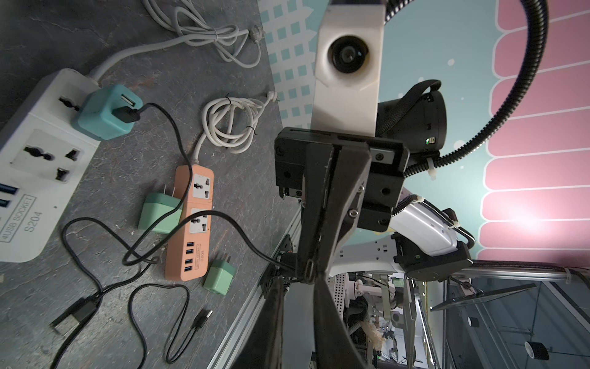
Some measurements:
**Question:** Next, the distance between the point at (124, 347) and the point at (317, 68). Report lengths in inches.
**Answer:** 13.5

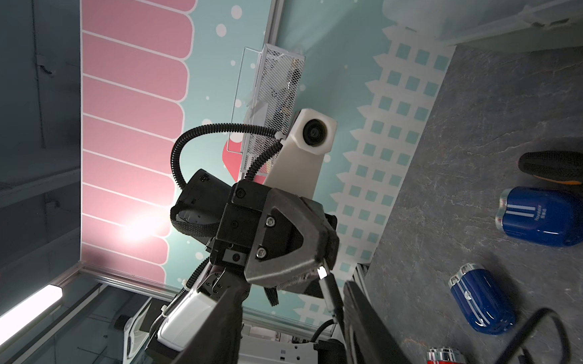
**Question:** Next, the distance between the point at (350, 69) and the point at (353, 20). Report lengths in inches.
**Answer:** 4.2

